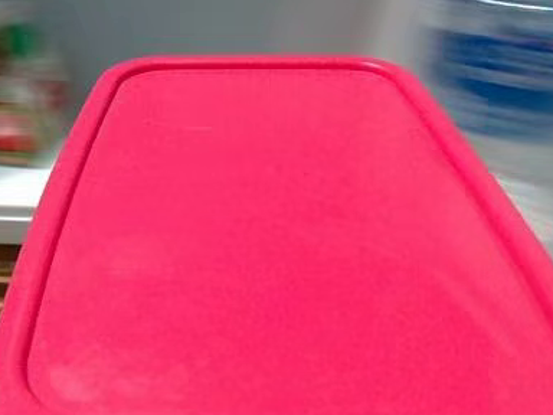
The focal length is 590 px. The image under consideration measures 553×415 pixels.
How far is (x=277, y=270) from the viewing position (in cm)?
6.6

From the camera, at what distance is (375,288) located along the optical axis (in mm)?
65

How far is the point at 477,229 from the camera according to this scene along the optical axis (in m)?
0.07

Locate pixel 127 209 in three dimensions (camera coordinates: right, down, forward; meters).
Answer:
(-0.019, 0.000, 0.071)

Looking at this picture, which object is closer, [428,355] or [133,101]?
[428,355]

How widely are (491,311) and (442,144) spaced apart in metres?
0.03

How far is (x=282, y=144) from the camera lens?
8.5cm

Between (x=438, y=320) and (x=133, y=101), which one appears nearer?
(x=438, y=320)

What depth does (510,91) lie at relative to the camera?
0.641ft

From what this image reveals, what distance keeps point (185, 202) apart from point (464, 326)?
35mm

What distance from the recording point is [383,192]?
77 mm

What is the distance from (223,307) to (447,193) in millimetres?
34

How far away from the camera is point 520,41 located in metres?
0.19

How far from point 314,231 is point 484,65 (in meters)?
0.15

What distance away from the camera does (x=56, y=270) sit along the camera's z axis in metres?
0.06

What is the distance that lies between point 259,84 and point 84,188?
0.128 feet

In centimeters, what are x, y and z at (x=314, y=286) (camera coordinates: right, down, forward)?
(0.4, 0.9, 6.5)

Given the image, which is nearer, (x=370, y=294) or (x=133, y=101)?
(x=370, y=294)

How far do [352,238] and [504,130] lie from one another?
0.490 feet

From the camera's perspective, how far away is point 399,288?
0.07 m

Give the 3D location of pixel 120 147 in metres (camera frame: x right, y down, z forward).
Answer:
(-0.022, -0.008, 0.081)
